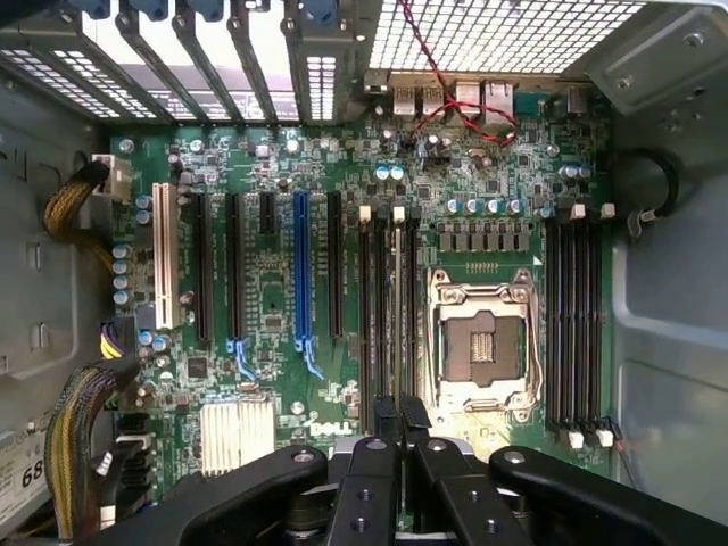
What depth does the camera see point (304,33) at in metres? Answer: 0.172 metres
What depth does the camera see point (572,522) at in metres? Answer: 0.090 metres
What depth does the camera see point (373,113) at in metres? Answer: 0.284 metres
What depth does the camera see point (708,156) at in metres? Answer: 0.226 metres
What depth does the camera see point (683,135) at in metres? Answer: 0.239 metres
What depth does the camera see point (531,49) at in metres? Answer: 0.225 metres
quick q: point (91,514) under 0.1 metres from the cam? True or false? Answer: false
